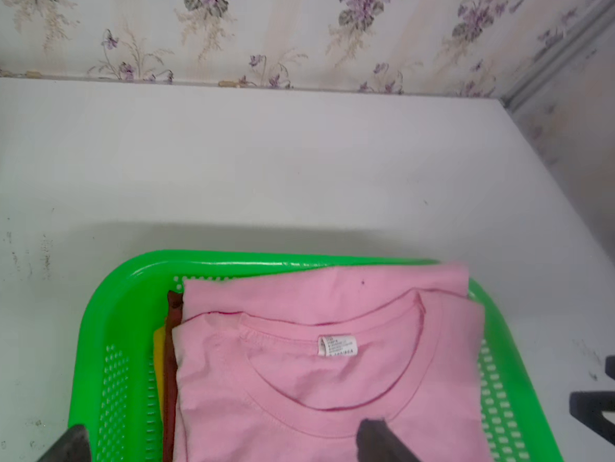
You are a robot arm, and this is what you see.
In camera coordinates, the spot at pixel (198,433) has a depth of 24.8 cm.
Measured from the camera, the spot at pixel (150,127) sits behind the spot at pixel (255,272) by 12.6 cm.
From the viewpoint of this photo, the spot at pixel (460,283) is 35.6 cm away.
Between the spot at pixel (179,387) and the spot at pixel (500,386), the one more in the foreground is the spot at pixel (179,387).
The camera is separated from the spot at pixel (212,197) by 41.3 cm.
distance from the spot at pixel (198,433) to the spot at pixel (212,197) is roughly 24.7 cm
